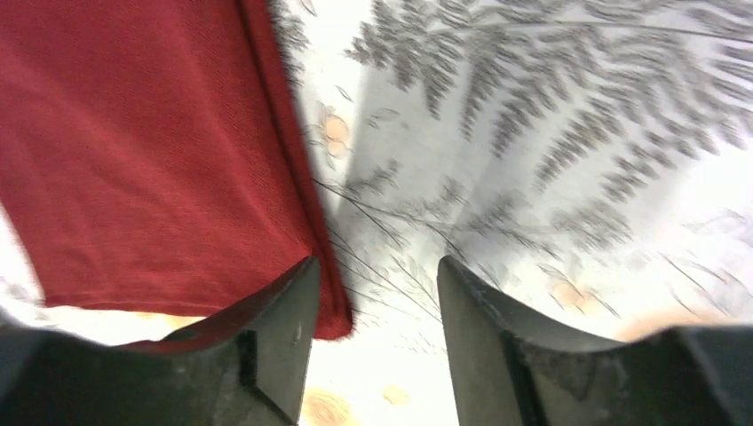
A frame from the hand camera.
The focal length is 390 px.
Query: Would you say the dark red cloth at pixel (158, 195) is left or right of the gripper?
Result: left
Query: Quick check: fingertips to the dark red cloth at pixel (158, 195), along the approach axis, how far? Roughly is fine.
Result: 0.05 m
